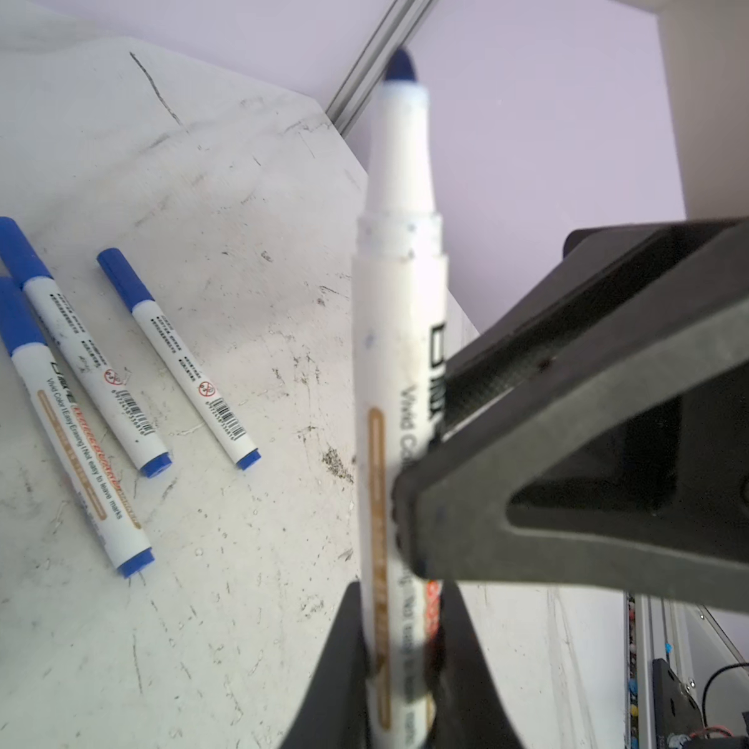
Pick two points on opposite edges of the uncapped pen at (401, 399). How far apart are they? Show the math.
Real size ~ 1.3 cm
Edges: (355, 399), (444, 399)
Apparent size = 444 - 355 = 89 px
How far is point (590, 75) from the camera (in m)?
0.498
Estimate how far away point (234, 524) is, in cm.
22.1
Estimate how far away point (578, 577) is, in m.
0.068
